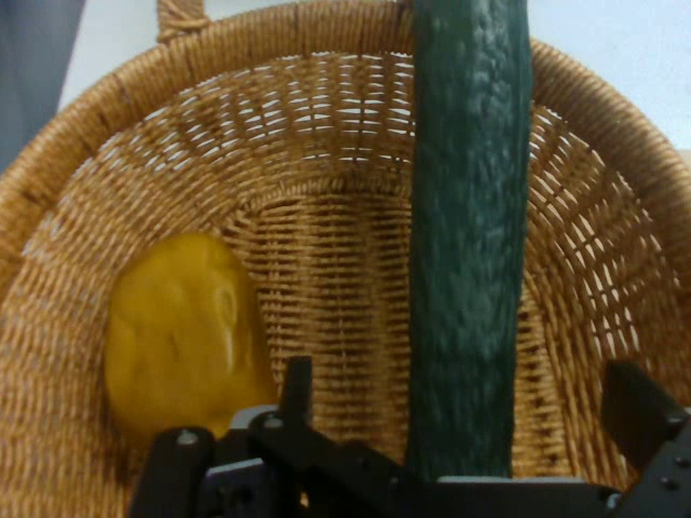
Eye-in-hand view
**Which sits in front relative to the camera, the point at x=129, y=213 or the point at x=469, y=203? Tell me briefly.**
It's the point at x=469, y=203.

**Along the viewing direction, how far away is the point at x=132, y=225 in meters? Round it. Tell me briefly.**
The depth is 0.29 m.

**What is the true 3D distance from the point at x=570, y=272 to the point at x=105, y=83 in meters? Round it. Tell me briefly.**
My estimate is 0.20 m.

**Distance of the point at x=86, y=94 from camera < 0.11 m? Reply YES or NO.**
NO

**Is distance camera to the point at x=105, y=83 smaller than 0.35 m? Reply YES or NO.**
YES

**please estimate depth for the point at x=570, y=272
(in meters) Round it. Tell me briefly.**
Close to 0.27 m.

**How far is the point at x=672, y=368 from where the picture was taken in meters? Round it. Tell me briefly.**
The point at x=672, y=368 sits about 0.23 m away.

